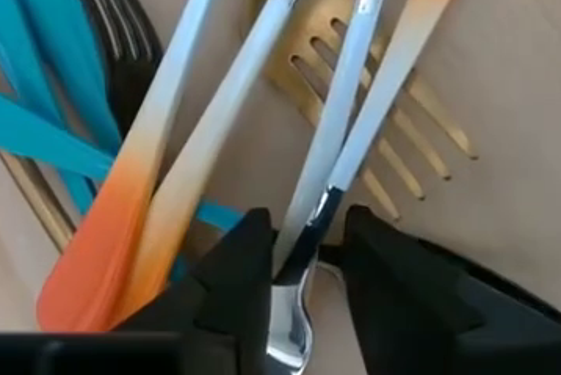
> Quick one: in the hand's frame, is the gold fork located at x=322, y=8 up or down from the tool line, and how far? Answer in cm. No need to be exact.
Up 4 centimetres.
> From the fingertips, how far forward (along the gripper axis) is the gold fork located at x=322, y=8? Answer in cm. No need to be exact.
About 2 centimetres.
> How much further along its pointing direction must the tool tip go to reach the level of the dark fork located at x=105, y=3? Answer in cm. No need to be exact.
About 3 centimetres.
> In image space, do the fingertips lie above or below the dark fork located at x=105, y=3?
Below.
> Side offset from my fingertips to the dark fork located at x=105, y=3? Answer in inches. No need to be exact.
Left 2 inches.
